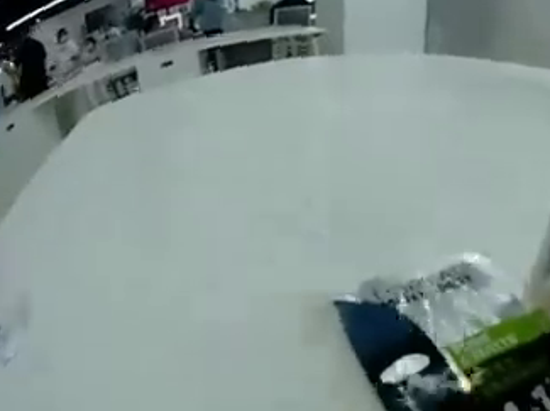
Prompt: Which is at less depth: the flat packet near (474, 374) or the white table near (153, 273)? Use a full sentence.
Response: Out of the flat packet near (474, 374) and the white table near (153, 273), closest to the camera is the flat packet.

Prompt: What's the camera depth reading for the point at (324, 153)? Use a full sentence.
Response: Seen from the camera, the point at (324, 153) lies at a depth of 37.4 cm.

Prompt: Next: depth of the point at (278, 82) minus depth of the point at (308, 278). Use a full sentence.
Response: Measured from the camera, the point at (278, 82) sits behind the point at (308, 278) by 48.2 cm.

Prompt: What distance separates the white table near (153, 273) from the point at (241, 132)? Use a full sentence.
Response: The straight-line distance between the white table near (153, 273) and the point at (241, 132) is 25.8 cm.

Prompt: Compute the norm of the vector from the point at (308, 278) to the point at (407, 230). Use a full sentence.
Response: The straight-line distance between the point at (308, 278) and the point at (407, 230) is 8.3 cm.

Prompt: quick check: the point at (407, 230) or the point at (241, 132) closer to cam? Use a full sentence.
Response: Out of the point at (407, 230) and the point at (241, 132), closest to the camera is the point at (407, 230).

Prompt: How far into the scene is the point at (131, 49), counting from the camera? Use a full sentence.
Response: The range from the camera to the point at (131, 49) is 381.1 cm.

